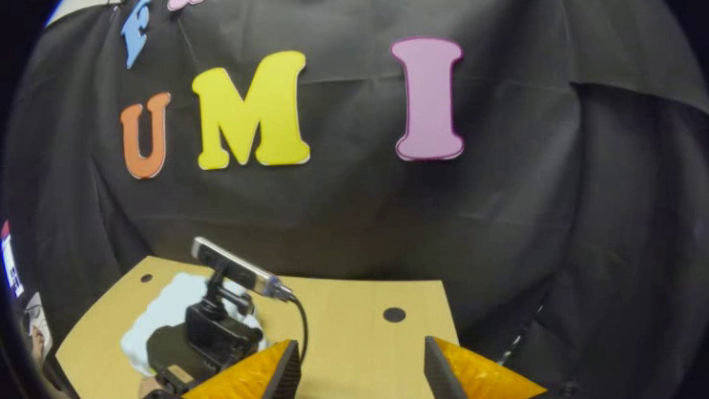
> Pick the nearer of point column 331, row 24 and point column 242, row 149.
In this photo, of point column 331, row 24 and point column 242, row 149, the one closer to the camera is point column 331, row 24.
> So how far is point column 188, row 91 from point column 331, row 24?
The 3D distance between point column 188, row 91 and point column 331, row 24 comes to 47.2 centimeters.
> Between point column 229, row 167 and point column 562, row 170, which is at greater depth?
Of point column 229, row 167 and point column 562, row 170, the camera is farther from point column 229, row 167.
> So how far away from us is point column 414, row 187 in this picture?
Looking through the camera, point column 414, row 187 is about 78.1 centimeters away.
